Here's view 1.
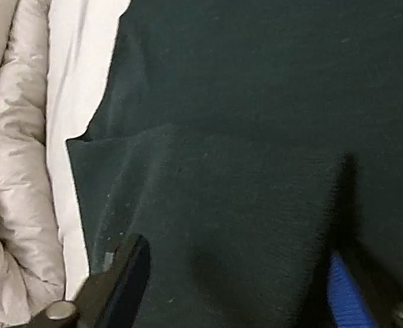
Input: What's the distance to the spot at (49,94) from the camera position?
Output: 68.9 cm
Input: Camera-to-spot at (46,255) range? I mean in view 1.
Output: 61.4 cm
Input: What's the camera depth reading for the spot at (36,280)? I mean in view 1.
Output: 58.8 cm
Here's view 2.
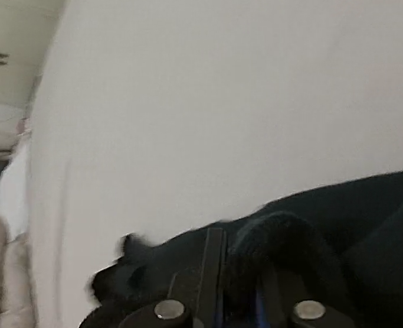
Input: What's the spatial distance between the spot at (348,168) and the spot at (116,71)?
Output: 35.5 cm
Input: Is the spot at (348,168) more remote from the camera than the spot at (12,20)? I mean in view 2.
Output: no
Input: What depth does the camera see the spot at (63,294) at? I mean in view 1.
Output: 61.2 cm
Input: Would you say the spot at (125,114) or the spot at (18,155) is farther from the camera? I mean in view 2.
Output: the spot at (18,155)
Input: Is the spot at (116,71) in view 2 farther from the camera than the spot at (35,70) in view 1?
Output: no
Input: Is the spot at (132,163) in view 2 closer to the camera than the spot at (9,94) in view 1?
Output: yes
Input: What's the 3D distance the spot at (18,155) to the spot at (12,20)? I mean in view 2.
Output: 103.5 cm
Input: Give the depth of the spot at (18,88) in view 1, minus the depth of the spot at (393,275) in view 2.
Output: 59.3 cm
